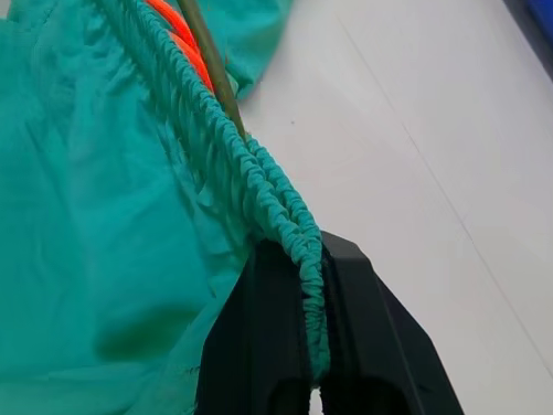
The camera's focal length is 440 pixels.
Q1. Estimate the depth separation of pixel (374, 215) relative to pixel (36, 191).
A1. Close to 122 mm.

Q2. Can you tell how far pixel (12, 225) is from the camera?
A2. 174 mm or so.

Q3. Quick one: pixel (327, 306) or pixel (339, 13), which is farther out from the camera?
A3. Pixel (339, 13) is further.

